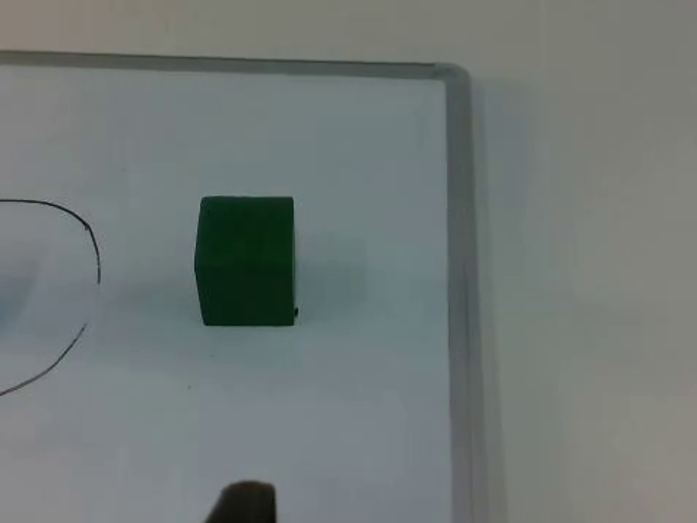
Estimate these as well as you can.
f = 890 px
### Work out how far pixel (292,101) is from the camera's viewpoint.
About 0.594m.

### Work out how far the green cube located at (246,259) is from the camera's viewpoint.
About 0.431m.

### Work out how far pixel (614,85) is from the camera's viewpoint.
About 0.606m.

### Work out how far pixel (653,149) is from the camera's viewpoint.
About 0.563m.

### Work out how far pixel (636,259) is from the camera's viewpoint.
About 0.504m.

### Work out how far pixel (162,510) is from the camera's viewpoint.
About 0.396m.

